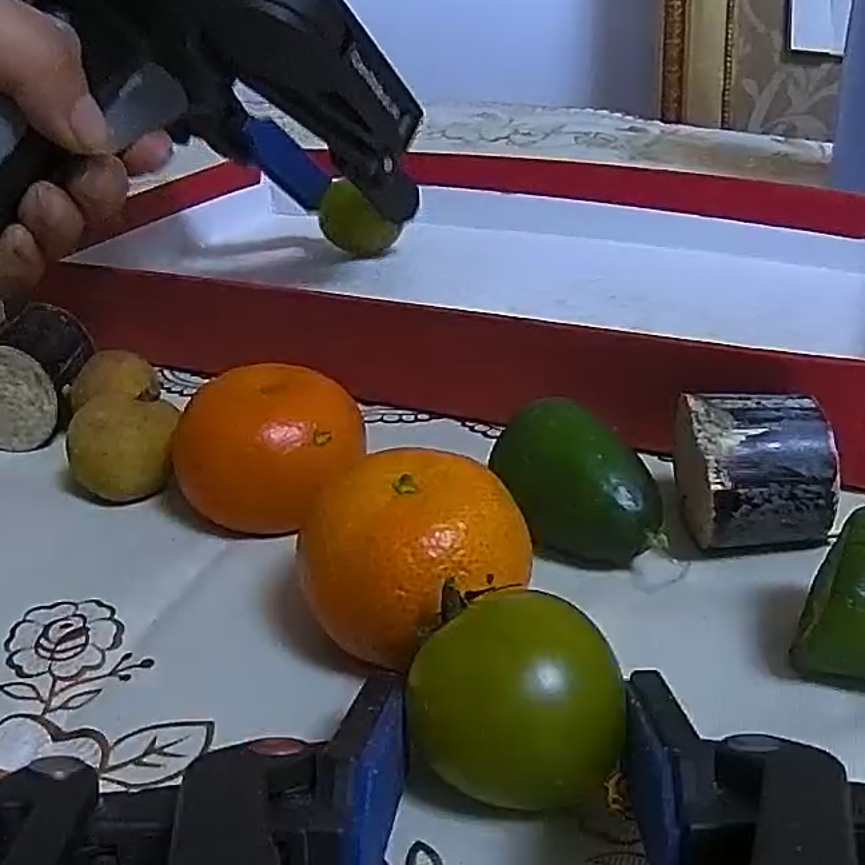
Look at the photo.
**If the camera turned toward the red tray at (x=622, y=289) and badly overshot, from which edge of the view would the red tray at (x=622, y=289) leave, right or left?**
left

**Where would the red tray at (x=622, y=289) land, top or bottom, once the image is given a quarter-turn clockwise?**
bottom

